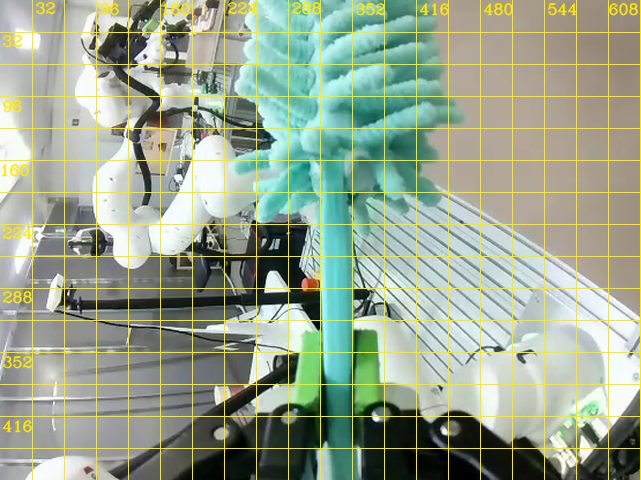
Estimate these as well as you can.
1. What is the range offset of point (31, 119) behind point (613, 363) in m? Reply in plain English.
by 3.62 m
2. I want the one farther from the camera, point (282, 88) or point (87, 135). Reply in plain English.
The farther one is point (87, 135).
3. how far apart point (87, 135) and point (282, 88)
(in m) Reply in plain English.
Best guess: 6.64 m.
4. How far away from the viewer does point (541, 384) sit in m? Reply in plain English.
I'd estimate 0.42 m.
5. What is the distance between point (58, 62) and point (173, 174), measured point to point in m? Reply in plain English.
Around 3.51 m.
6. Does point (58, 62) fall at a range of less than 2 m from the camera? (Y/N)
N
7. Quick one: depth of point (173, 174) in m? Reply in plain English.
Point (173, 174) sits about 3.34 m away.
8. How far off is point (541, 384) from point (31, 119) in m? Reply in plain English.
They're about 5.51 m apart.
